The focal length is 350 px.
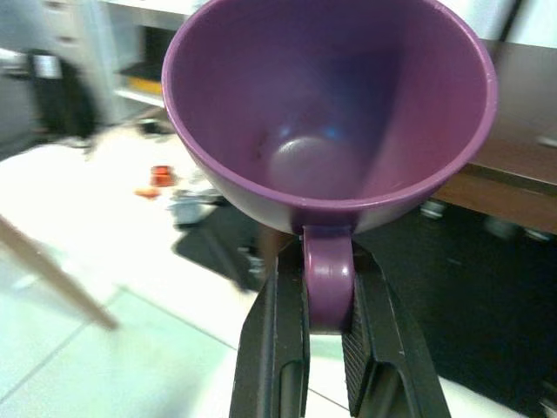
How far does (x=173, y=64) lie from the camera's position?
0.292 ft

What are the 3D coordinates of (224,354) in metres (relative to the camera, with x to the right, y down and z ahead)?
(-0.135, 0.366, 0.859)

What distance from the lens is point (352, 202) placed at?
7.3 centimetres

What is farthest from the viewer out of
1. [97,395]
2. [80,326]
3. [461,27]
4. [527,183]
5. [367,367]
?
[80,326]

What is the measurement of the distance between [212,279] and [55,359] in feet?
1.398

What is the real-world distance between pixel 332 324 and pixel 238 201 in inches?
1.39

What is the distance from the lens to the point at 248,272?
102.7cm

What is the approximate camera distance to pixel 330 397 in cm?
78.3

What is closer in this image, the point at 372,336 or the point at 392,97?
the point at 372,336

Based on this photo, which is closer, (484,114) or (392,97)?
(484,114)

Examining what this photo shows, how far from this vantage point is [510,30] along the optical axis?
106.3 centimetres

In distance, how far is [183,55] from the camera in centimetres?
9.3

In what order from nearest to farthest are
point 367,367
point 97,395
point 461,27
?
point 367,367 < point 461,27 < point 97,395

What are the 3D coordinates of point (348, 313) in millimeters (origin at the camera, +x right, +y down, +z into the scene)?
(15, 24, 78)

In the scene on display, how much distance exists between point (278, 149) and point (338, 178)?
31mm

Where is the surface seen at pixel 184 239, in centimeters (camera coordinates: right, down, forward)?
(-31.3, 11.5, 115.8)

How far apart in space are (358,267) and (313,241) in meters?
0.013

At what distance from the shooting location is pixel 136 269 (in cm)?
107.1

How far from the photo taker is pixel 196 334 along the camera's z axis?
0.902m

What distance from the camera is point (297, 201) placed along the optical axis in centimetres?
7.2

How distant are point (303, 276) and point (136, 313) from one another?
3.275 feet

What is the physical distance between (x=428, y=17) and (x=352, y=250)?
73 millimetres
